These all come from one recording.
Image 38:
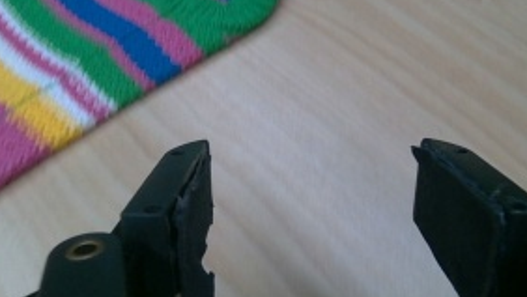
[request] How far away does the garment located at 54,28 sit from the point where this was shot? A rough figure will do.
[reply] About 20 centimeters
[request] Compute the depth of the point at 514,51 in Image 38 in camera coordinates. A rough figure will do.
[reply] About 20 centimeters
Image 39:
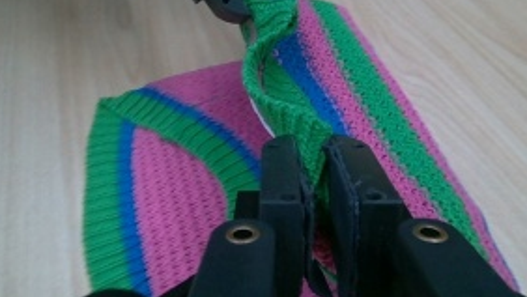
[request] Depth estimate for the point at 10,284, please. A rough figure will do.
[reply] About 17 centimeters
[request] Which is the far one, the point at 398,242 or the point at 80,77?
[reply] The point at 80,77
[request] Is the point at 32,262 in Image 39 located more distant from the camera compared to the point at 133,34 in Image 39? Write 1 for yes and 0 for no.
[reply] 0
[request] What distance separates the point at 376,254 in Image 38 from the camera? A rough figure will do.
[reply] About 16 centimeters
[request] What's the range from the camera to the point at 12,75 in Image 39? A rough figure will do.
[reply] About 25 centimeters
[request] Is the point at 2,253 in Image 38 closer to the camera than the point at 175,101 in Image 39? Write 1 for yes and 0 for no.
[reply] 1
